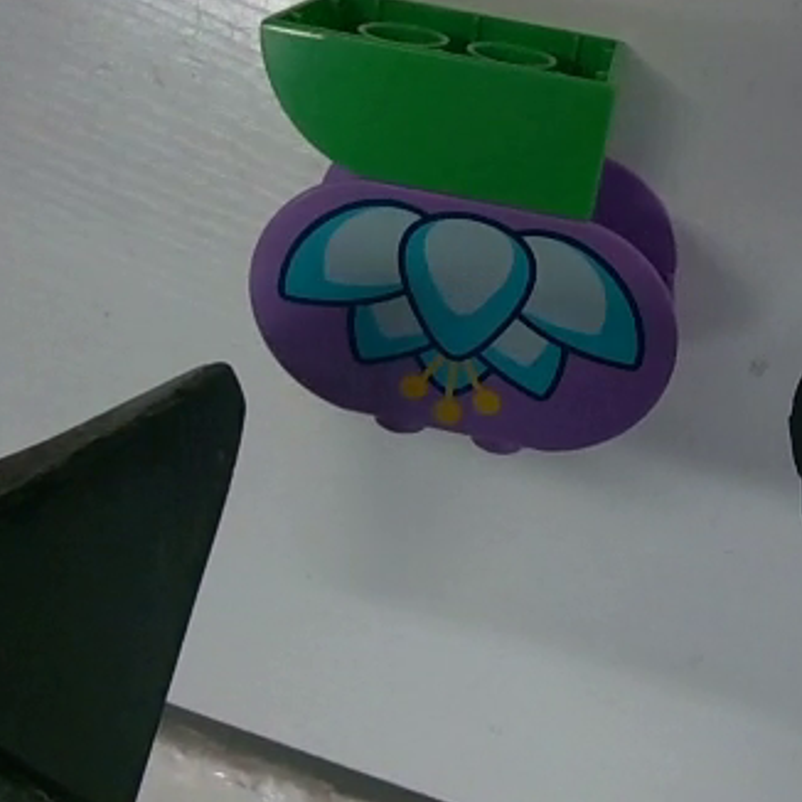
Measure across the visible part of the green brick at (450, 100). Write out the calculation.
Real size ≈ 4.3 cm
Opposite edges: (264, 64), (609, 132)
Size in pixels = √((609 − 264)² + (132 − 64)²) = 352 px
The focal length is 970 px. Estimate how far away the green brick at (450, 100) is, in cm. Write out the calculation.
Depth = focal length × real size / size in pixels = 970 × 4.3 / 352 = 11.8 cm
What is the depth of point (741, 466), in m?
0.179
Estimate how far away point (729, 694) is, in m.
0.201
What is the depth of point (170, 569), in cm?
12.5
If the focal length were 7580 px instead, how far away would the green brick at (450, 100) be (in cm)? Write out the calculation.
Depth = focal length × real size / size in pixels = 7580 × 4.3 / 352 = 92.6 cm
